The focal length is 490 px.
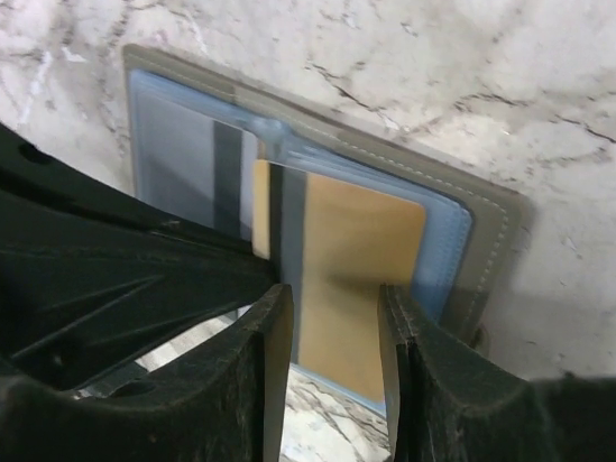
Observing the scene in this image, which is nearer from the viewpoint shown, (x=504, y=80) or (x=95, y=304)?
(x=504, y=80)

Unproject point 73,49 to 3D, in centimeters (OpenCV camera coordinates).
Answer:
(-10.4, -8.1, 22.9)

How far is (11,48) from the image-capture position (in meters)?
0.265

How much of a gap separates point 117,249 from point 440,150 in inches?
3.77

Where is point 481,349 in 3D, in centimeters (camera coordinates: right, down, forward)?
(5.4, 3.7, 14.6)

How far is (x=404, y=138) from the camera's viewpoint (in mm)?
140

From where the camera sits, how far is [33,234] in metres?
0.133

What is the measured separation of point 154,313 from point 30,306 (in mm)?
35

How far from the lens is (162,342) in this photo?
171mm

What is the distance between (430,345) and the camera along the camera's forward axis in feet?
0.302

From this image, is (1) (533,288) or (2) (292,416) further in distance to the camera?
(2) (292,416)

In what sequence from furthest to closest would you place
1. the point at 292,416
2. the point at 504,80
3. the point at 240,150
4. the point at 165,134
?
the point at 292,416 → the point at 165,134 → the point at 240,150 → the point at 504,80

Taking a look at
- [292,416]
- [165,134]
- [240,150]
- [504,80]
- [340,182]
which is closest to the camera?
[504,80]

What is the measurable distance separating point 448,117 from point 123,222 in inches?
4.00

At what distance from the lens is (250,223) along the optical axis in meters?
0.181

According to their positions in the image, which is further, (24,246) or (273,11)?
(273,11)

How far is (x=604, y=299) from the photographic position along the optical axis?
119 mm

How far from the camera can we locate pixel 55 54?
0.789ft

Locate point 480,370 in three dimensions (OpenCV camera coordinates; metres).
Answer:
(0.029, 0.024, 0.079)

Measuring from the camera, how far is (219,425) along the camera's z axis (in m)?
0.071

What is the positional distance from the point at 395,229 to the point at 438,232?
0.013 metres

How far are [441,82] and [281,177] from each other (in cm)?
6.0

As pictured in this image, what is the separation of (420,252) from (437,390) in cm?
7.6
